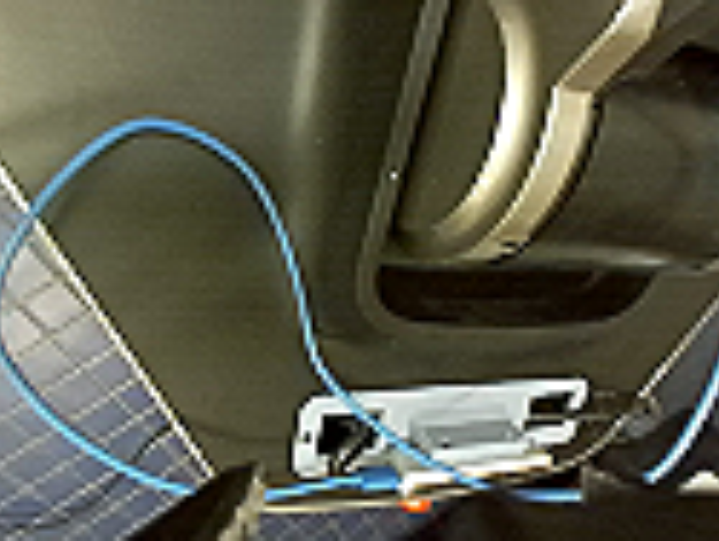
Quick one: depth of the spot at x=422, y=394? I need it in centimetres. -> 31.2 cm.
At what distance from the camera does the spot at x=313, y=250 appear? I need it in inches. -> 9.8 in.
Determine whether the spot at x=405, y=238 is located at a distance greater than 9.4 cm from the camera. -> Yes.
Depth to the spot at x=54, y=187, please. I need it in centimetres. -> 17.0 cm.
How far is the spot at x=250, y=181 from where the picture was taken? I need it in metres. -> 0.227 m.
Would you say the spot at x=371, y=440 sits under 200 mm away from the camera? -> No.
